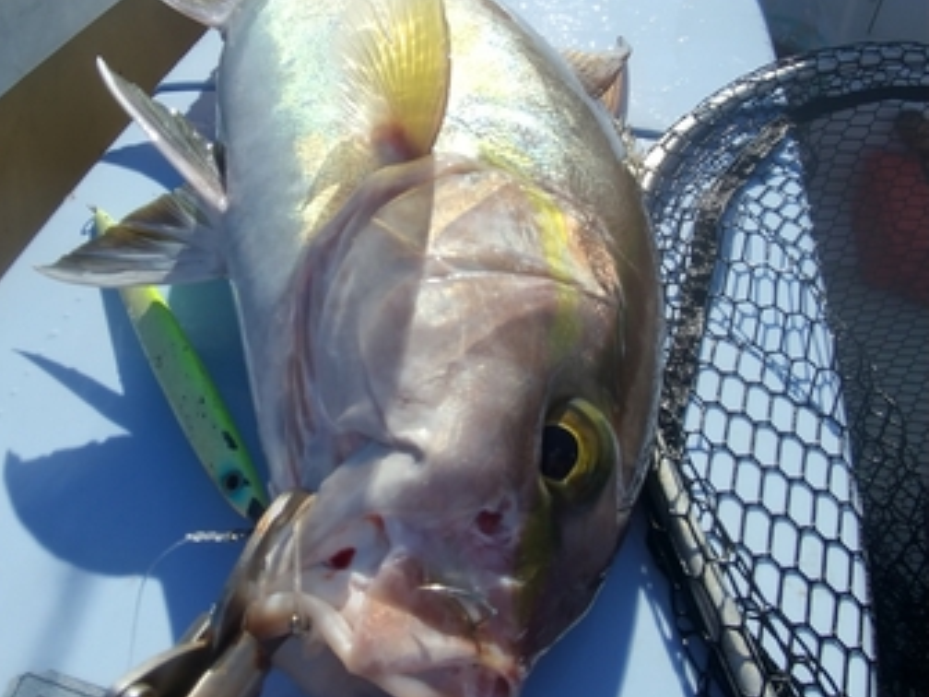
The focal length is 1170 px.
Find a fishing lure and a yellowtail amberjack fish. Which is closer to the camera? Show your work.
Fishing lure: at (192, 394), depth ≈ 43.5 cm
Yellowtail amberjack fish: at (416, 324), depth ≈ 36.5 cm
Compare the depths: 36.5 < 43.5
Closer: yellowtail amberjack fish
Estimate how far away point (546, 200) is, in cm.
39.8
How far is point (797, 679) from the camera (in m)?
0.383
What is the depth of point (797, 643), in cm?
39.1
